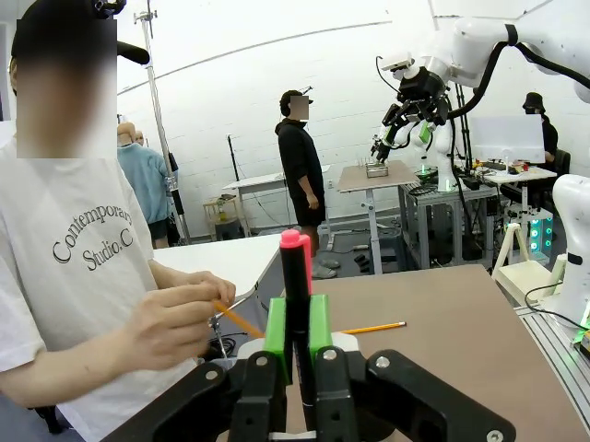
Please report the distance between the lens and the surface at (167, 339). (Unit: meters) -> 0.324 meters.
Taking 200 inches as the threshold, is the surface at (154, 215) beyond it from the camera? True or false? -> False.
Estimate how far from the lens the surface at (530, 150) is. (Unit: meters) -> 1.996 meters.
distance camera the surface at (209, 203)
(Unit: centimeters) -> 421.0 centimeters.
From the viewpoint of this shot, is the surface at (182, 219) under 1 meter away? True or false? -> False.
